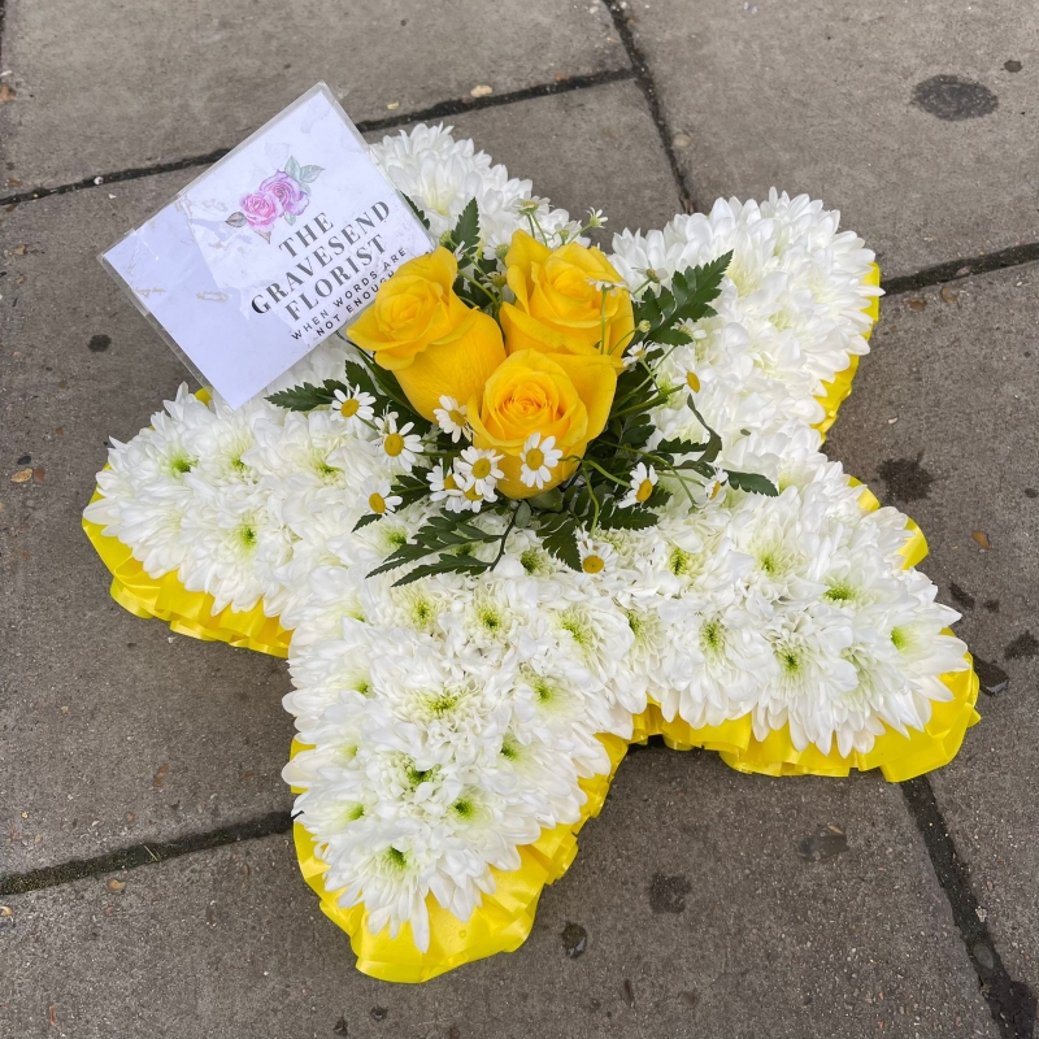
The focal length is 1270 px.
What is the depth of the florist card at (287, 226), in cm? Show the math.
Endpoints: (162, 335), (375, 164)
True size ~ 10.2 cm
Apparent size = sqrt((375 - 162)**2 + (335 - 164)**2) = 273 px
Depth = focal length * true size / apparent size = 1270 * 10.2 / 273 = 47.5 cm
